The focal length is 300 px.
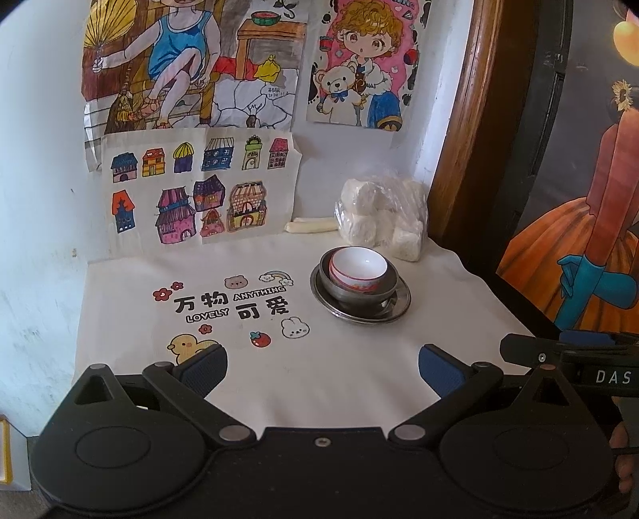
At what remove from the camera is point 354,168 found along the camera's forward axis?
0.64 m

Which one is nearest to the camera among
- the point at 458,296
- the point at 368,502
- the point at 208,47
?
the point at 368,502

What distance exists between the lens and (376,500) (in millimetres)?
41

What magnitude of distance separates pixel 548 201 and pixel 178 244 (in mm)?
898

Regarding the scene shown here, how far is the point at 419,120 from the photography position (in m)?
0.64

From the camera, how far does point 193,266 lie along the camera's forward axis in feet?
1.63

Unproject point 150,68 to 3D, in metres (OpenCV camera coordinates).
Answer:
(-0.264, -0.317, 0.320)

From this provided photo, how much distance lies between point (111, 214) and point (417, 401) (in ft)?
1.88

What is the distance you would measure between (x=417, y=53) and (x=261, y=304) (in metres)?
0.63

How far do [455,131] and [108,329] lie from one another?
0.79 metres

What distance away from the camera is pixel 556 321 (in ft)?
2.14

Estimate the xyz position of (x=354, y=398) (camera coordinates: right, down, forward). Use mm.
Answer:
(39, 154, 349)

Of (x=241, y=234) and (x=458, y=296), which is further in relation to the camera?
(x=241, y=234)

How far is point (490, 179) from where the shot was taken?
0.68 metres

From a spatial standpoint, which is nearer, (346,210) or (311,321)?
(311,321)

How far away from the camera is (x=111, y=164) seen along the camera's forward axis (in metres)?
0.38

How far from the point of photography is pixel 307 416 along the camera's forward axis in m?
0.32

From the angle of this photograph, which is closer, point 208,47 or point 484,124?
point 208,47

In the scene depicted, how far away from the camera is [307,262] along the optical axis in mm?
564

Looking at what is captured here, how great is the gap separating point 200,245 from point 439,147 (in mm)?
593

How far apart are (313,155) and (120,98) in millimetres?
385

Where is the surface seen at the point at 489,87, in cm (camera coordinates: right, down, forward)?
(36.9, -41.5, 48.7)

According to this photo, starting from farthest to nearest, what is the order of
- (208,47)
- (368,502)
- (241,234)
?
(241,234) → (208,47) → (368,502)
